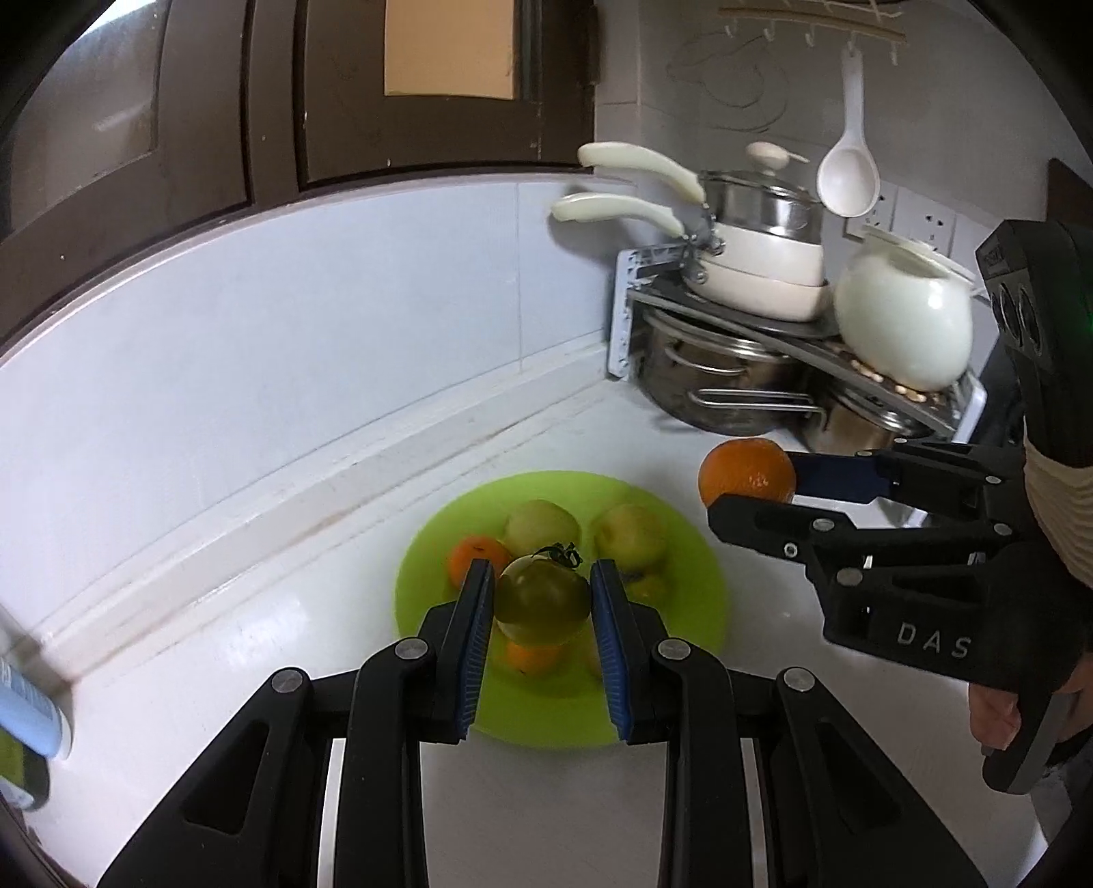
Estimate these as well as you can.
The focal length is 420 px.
Question: If a grayscale depth render shows close things white and distant things black, which would be blacker, the small green fruit at <632, 535> or the dark green tomato at <540, 599>?
Answer: The small green fruit

Question: Would the small green fruit at <632, 535> need a longer hook than the dark green tomato at <540, 599> to pull it in to the camera?
Answer: Yes

